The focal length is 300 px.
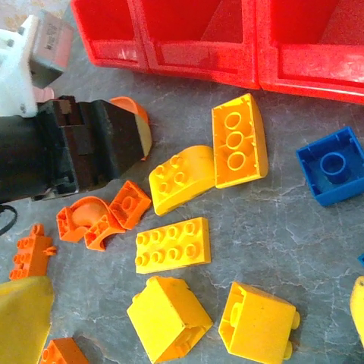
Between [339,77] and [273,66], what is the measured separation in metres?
0.040

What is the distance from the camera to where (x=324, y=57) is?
155mm

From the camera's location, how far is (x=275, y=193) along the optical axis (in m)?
0.193

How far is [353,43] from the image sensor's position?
0.189 m

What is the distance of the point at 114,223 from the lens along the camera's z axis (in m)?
0.263

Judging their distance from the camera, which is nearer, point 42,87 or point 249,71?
point 249,71

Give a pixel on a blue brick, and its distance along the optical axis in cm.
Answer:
(335, 165), 16.2 cm

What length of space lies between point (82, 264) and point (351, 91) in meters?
0.267

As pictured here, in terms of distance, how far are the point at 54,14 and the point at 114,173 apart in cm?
58.0

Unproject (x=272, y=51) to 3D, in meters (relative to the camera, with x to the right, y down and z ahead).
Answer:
(0.054, -0.078, 0.173)

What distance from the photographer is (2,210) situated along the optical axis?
0.197 meters

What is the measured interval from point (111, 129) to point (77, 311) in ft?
0.559

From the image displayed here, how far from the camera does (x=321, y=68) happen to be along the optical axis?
0.522 feet

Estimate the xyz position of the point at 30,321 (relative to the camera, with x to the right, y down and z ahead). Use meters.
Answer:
(-0.042, 0.039, 0.085)

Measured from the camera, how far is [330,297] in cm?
15.5

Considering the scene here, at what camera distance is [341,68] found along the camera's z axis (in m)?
0.151

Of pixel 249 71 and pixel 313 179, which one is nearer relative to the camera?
pixel 313 179

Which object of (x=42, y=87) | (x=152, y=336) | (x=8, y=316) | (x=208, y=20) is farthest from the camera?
(x=208, y=20)
